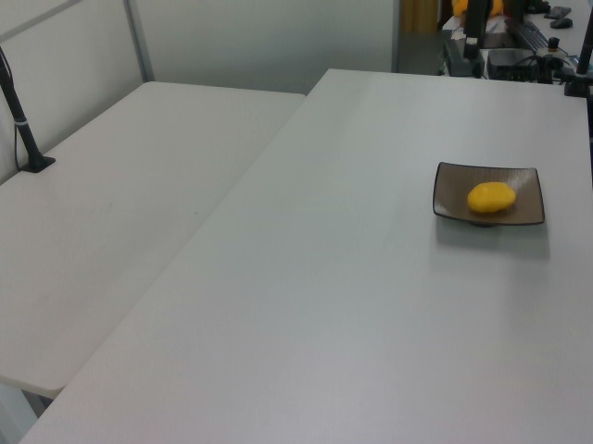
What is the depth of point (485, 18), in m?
0.90
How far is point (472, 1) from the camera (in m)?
0.86
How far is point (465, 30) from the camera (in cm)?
88.5
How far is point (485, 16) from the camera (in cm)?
89.5
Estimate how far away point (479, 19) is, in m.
0.87
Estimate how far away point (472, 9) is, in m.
0.87
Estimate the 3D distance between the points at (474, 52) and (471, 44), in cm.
1.7
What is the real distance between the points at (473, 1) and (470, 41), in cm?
6.6
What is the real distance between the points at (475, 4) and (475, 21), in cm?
4.6
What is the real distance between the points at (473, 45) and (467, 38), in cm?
1.6
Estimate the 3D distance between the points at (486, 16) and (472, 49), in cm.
5.4
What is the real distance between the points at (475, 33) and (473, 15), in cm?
2.8
